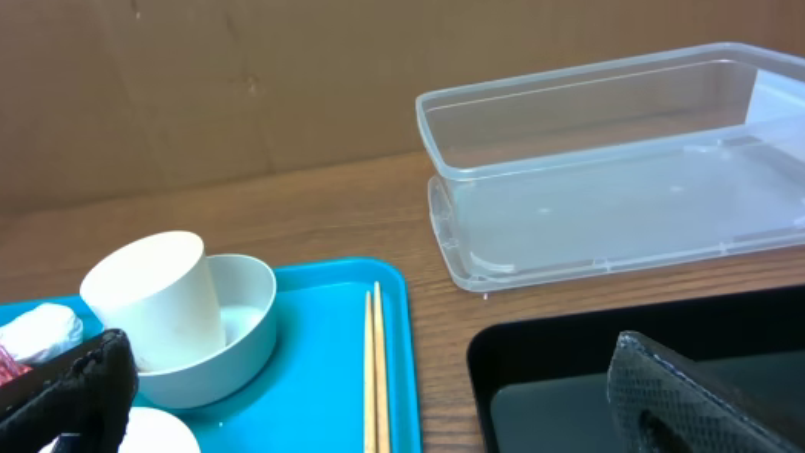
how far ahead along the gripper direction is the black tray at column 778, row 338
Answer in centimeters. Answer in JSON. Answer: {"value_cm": 14.7}
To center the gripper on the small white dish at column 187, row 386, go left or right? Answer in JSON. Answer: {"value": "left"}
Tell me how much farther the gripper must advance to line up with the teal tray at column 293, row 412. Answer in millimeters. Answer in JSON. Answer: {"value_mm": 149}
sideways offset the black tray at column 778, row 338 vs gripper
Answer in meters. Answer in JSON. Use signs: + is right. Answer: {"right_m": 0.232}
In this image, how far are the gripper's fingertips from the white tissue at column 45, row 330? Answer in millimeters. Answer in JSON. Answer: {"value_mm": 383}
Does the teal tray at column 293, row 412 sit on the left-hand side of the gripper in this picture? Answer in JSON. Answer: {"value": true}
